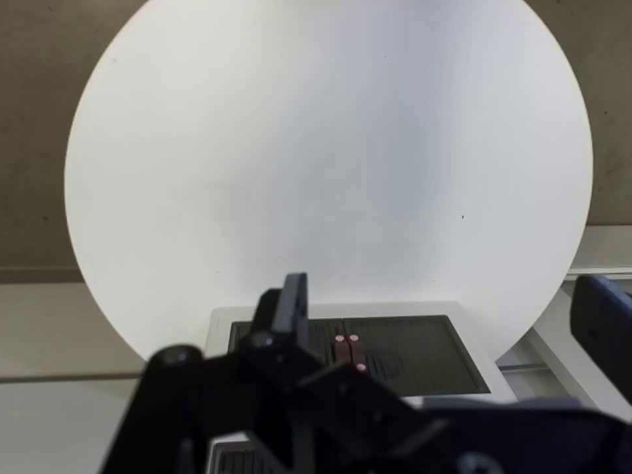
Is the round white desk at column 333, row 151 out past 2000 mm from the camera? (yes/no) no
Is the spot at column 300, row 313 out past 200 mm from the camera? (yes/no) no
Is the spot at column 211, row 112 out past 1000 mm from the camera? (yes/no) no
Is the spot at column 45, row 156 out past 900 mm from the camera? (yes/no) yes
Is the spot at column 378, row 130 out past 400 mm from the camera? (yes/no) yes
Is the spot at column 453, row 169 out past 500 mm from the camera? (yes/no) yes
